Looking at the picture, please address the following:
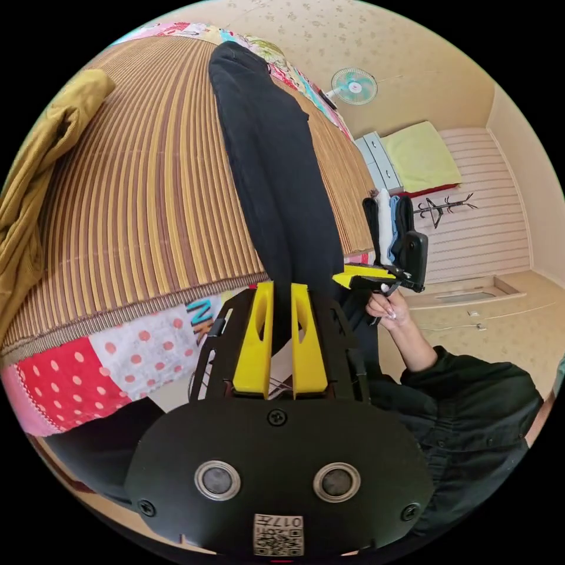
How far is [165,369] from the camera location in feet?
0.538

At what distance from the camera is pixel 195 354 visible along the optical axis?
0.201 m

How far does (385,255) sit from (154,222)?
105.9cm

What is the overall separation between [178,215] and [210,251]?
0.209 ft

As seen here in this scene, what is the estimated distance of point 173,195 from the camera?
16.4 cm

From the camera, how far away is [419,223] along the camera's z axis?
6.723 feet

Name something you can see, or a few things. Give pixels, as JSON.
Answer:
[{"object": "striped mat", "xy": [141, 194]}, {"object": "patchwork quilt", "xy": [118, 359]}, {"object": "black long pants", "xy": [276, 170]}]

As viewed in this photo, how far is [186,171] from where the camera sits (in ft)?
0.570

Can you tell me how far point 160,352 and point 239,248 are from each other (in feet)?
0.573

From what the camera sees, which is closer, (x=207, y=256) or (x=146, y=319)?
(x=146, y=319)

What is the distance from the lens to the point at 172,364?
0.171 m

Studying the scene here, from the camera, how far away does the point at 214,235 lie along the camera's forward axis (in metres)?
0.205

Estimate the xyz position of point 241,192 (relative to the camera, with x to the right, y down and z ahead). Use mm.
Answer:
(-71, -149, 228)

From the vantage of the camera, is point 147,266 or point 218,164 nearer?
point 147,266

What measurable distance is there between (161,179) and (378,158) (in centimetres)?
280.0

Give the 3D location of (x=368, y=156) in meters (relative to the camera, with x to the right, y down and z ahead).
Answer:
(1.210, -1.950, 1.818)

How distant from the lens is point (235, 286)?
230 mm

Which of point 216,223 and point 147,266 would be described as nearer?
point 147,266
